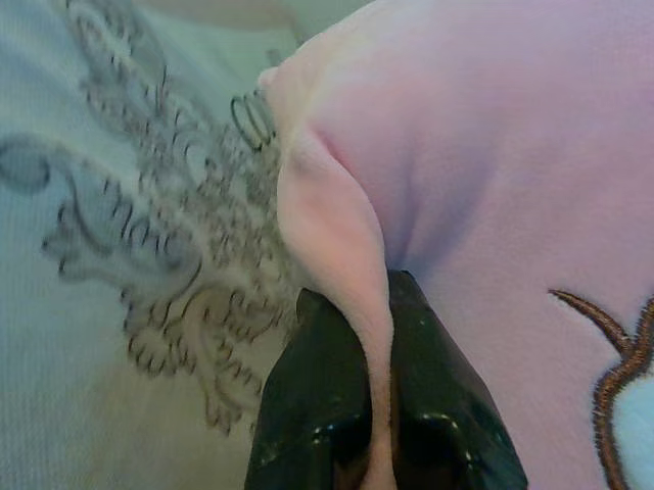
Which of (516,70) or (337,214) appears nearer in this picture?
(337,214)

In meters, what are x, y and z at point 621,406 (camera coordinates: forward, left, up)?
(0.081, -0.057, -0.031)

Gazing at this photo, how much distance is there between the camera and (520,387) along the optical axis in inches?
3.38

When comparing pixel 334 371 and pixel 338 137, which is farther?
pixel 338 137

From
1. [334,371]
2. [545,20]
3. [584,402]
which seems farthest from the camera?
[545,20]

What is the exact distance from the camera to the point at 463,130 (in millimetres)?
94

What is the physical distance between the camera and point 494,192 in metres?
0.097

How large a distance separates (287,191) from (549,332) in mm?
63

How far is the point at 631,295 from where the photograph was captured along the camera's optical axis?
0.090 m

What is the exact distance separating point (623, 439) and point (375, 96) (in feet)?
0.275

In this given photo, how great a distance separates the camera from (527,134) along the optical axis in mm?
98

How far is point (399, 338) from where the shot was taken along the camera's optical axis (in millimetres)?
66

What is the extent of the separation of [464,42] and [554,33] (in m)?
0.024

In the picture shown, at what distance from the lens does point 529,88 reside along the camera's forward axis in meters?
0.100

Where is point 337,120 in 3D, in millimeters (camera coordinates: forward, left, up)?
(87, -2, 26)

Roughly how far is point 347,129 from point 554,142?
0.051 m

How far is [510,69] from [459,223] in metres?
0.040

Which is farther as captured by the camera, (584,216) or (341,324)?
(584,216)

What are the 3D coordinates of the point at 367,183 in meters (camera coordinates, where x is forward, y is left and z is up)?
(0.086, -0.008, 0.013)

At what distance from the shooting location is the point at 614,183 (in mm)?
97

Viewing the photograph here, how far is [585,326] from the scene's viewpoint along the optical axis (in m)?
0.088

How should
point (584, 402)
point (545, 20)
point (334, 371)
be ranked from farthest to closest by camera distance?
point (545, 20)
point (584, 402)
point (334, 371)

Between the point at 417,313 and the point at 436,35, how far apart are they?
2.77 inches
